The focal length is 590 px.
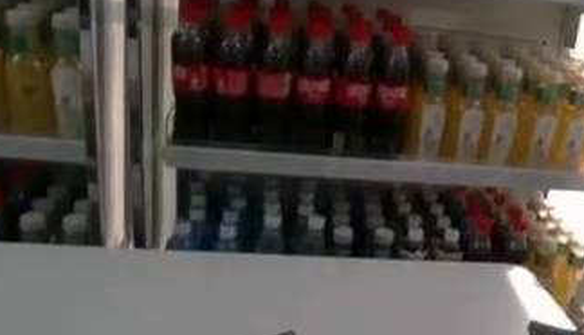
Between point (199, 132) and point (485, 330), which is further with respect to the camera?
point (199, 132)

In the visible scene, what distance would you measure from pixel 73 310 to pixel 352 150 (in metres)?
0.705

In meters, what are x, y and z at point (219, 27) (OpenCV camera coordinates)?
(-0.118, -0.237, 1.065)

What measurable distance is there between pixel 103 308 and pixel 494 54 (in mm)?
955

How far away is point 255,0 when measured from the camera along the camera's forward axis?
4.096 ft

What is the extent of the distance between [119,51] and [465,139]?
60.7 cm

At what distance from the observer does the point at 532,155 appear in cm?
110.1

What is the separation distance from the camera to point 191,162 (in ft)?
3.537

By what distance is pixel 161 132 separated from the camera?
3.542ft

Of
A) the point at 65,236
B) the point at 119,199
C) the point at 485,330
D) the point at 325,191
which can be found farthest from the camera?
the point at 325,191

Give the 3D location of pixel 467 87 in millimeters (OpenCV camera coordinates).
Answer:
(325, -149, 1064)

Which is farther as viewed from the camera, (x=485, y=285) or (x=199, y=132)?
(x=199, y=132)

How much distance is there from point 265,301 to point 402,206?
0.812m

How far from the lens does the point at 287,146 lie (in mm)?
1108

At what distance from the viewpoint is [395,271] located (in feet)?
1.842

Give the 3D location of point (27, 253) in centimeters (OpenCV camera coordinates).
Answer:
(-22.6, 7.6, 55.9)

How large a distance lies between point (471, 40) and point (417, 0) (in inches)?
6.48

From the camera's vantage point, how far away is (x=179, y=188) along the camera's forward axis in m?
1.305

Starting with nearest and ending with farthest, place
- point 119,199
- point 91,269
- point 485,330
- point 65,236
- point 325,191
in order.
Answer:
1. point 485,330
2. point 91,269
3. point 119,199
4. point 65,236
5. point 325,191

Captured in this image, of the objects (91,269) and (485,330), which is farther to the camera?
(91,269)

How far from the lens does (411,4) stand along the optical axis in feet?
4.450

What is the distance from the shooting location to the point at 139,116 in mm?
1003

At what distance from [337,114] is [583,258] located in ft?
1.973
